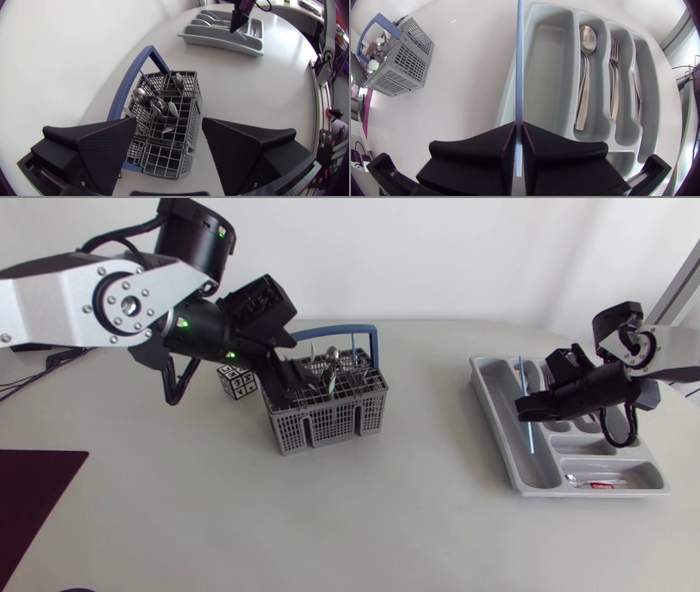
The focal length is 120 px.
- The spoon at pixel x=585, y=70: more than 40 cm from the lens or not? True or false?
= False.
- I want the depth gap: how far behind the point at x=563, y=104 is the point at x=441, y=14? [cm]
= 17.6
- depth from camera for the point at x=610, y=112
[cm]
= 16.9
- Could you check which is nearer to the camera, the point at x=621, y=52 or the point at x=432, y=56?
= point at x=621, y=52
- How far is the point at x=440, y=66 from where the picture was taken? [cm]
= 24.6
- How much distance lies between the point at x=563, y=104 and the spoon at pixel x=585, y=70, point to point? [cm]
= 8.2
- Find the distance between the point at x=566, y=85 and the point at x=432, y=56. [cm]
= 32.9
